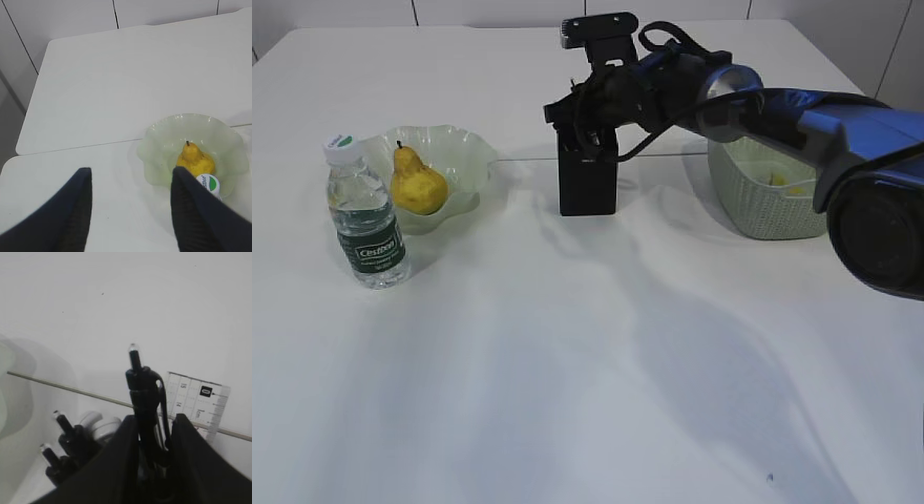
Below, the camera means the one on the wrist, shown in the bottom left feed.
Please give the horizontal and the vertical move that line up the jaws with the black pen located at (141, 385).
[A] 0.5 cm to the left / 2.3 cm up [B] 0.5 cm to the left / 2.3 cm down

[A]

